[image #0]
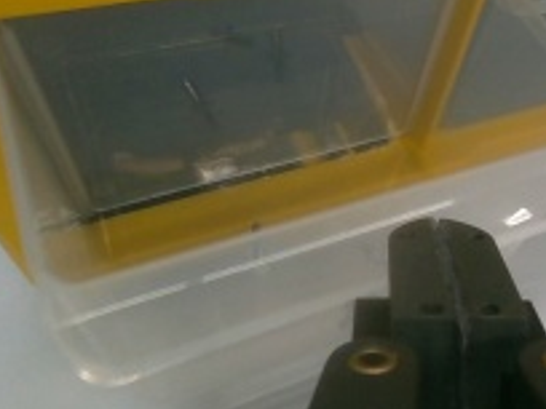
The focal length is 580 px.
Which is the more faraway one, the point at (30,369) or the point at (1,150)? the point at (30,369)
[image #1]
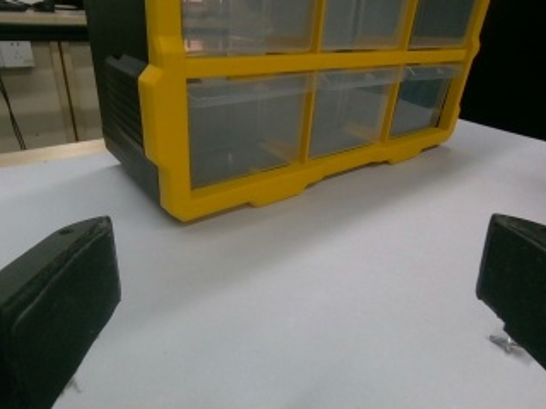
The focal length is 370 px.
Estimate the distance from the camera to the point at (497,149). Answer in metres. 0.491 m
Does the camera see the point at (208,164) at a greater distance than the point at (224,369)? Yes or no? yes
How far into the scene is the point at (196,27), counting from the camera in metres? 0.229 m
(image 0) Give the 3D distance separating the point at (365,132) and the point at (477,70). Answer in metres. 0.042 m
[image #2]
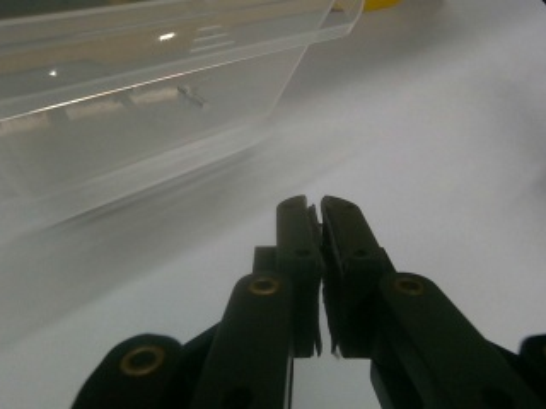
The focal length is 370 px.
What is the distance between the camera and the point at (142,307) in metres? 0.155 m
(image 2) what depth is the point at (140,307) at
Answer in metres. 0.155 m
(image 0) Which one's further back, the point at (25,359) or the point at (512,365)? the point at (25,359)
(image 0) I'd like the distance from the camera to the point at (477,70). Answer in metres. 0.182 m
